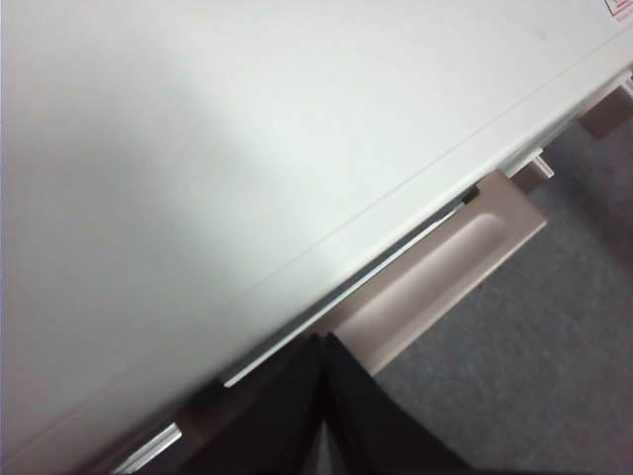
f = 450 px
Q: distance from camera to the point at x=77, y=250?
A: ~10.2 centimetres
Q: Please estimate how far the point at x=63, y=143 lies from the beige handle at x=435, y=287.
A: ~11.0 centimetres
Q: is the point at x=63, y=143 behind the beige handle at x=435, y=287 depth-wise
Write 1 for yes and 0 for no.
A: 0
Q: What's the z-distance of the point at x=447, y=455 from the camera?
A: ~6.7 centimetres
Q: Is the point at x=194, y=192 less than 5 centimetres from the camera? Write 1 for yes and 0 for no.
A: 0
Q: Give me the range from the camera to the point at x=179, y=71.
A: ~11.6 centimetres
